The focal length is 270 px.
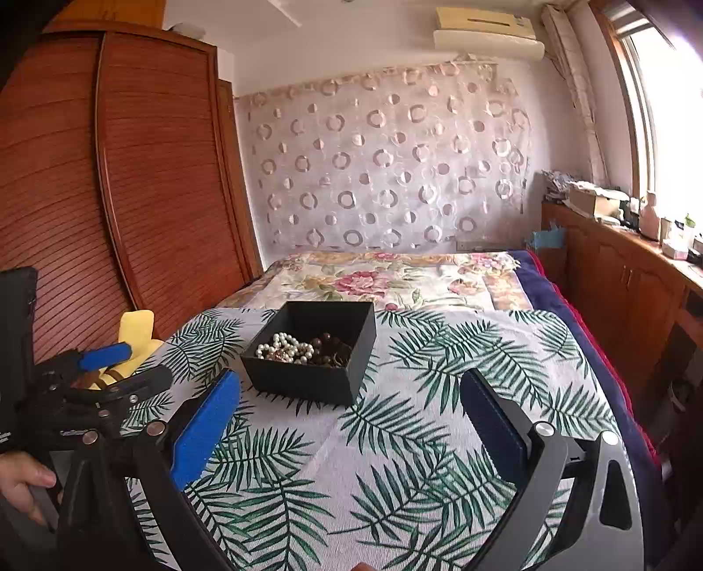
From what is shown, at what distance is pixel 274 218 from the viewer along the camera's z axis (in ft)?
7.46

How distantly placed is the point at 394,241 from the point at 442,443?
204.0 cm

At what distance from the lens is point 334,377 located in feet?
0.83

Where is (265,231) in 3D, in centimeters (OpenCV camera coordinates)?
(-77.1, -59.1, 234.3)

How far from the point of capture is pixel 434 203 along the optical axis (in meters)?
1.93

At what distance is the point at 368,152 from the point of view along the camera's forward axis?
1858 millimetres

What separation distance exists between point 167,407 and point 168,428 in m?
0.31

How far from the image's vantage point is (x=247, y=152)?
2.03 m

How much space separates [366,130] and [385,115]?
19.6 centimetres

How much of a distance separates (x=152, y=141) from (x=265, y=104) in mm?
1475

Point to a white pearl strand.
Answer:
(286,345)

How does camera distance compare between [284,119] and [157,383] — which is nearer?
[157,383]

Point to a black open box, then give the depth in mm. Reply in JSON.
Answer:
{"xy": [303, 382], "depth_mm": 267}

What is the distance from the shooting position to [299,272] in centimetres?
137.3

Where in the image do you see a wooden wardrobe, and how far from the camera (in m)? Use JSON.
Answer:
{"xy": [131, 197], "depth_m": 0.698}

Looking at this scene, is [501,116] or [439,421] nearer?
[439,421]

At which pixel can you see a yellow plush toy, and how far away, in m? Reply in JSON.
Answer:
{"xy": [136, 328], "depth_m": 0.545}

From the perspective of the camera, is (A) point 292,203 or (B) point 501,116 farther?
(A) point 292,203

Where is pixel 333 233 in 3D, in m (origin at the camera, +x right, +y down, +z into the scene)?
(-0.137, -0.530, 2.223)

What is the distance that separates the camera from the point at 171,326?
933 mm

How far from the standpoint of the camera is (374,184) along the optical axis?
1.97 m
